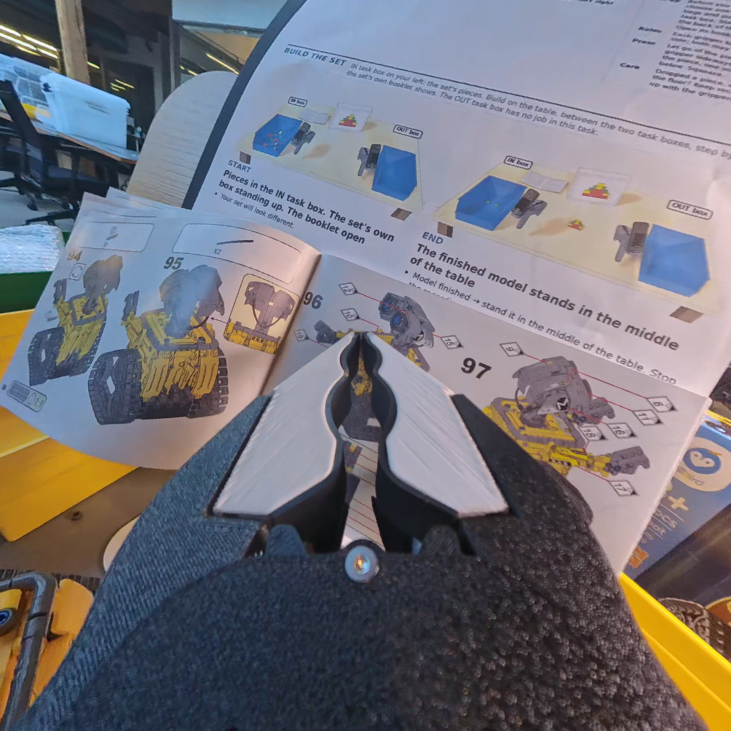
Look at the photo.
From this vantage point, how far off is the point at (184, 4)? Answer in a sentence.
I'd say 3.87 m.
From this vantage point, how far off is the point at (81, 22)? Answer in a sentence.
I'd say 3.38 m.
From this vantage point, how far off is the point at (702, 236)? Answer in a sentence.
I'd say 0.13 m.
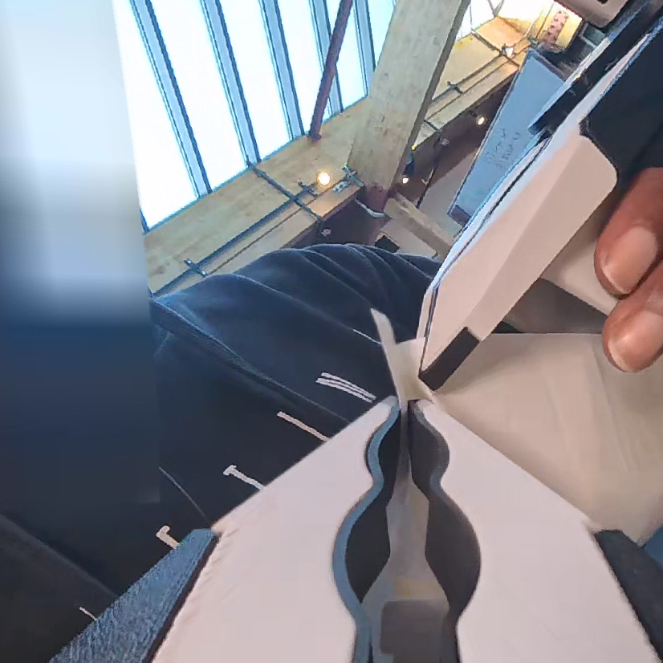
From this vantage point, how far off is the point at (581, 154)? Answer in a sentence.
I'd say 0.15 m.
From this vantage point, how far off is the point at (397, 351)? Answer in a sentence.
I'd say 0.15 m.
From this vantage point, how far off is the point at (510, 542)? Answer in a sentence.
I'd say 0.09 m.
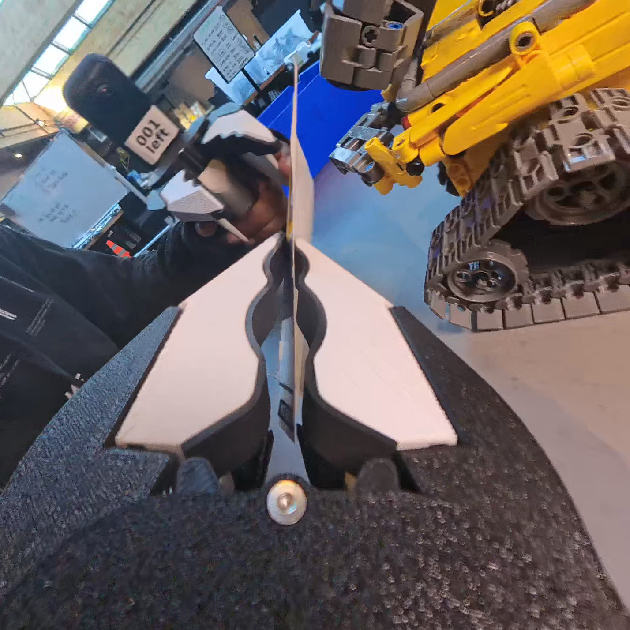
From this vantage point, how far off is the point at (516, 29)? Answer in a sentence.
I'd say 0.11 m.
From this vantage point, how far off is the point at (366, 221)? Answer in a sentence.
I'd say 0.34 m.
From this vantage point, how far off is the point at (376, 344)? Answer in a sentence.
I'd say 0.09 m.
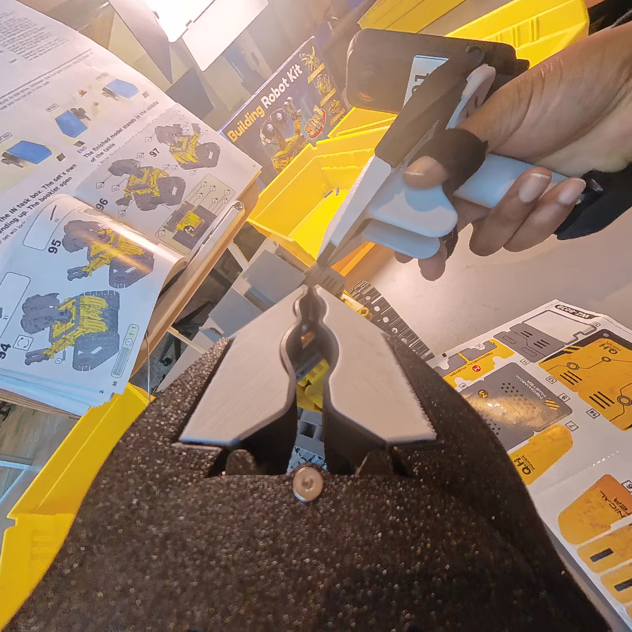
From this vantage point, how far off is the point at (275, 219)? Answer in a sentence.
I'd say 0.58 m.
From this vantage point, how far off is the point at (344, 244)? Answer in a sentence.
I'd say 0.16 m.
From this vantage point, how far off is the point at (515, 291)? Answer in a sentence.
I'd say 0.24 m.
